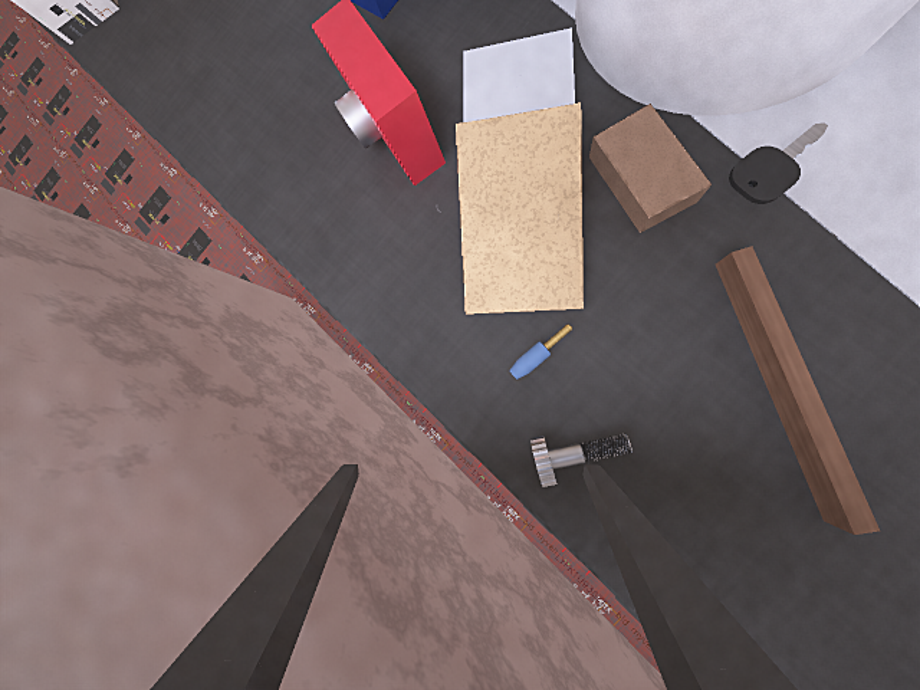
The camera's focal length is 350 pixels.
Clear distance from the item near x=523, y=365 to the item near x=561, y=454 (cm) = 3.1 centimeters
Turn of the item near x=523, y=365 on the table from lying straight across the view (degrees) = 40 degrees
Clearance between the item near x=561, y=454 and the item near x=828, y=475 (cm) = 7.1 centimeters
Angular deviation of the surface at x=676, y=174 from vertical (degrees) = 90 degrees
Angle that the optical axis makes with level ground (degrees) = 75 degrees
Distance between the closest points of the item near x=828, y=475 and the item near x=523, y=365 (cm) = 7.8 centimeters
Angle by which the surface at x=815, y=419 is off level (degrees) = 0 degrees
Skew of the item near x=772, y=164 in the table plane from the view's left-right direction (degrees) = 39 degrees
